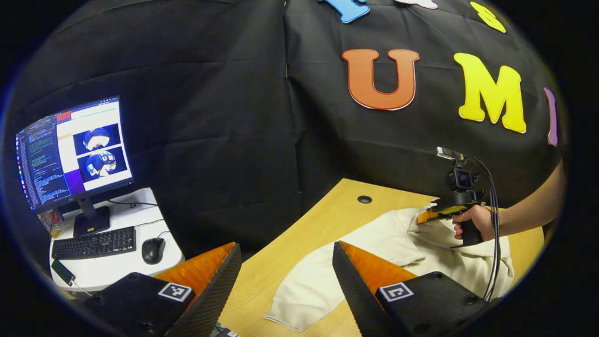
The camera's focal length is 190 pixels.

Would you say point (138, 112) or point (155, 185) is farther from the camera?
point (155, 185)
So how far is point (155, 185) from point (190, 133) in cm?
27.1 centimeters
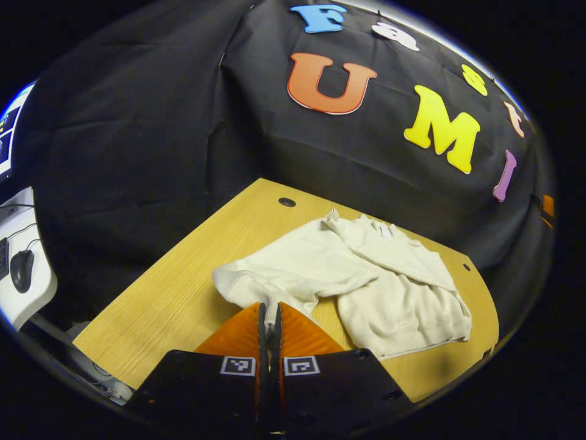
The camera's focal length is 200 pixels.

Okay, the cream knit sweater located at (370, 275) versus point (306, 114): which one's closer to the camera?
the cream knit sweater located at (370, 275)
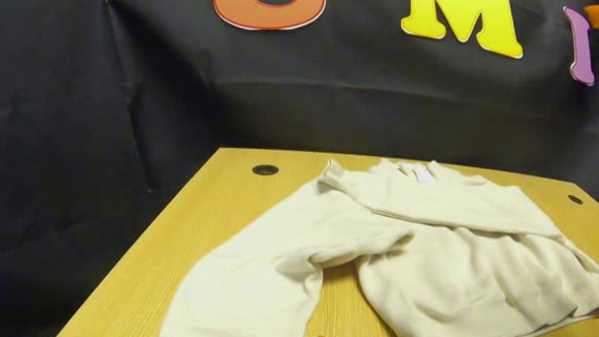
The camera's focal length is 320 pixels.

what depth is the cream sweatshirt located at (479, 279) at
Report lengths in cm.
29.3 centimeters
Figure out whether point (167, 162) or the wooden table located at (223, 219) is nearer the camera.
the wooden table located at (223, 219)
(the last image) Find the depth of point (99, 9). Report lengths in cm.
57.2 centimeters
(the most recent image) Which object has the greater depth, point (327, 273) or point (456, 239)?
point (456, 239)
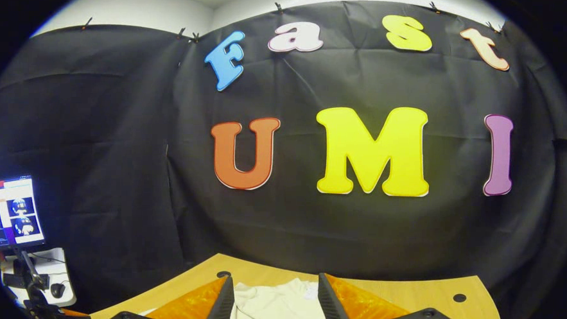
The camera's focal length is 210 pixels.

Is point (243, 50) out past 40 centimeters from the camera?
yes
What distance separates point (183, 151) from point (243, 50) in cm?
60.7 centimeters
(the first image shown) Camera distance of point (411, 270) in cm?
28.2 centimeters
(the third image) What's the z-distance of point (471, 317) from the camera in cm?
24.1 centimeters
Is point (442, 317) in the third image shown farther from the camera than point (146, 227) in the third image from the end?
no
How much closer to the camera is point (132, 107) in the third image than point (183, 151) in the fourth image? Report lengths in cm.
16.6 centimeters
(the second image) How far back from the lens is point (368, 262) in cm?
37.2 centimeters
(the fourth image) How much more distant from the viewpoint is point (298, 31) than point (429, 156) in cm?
21.2 centimeters
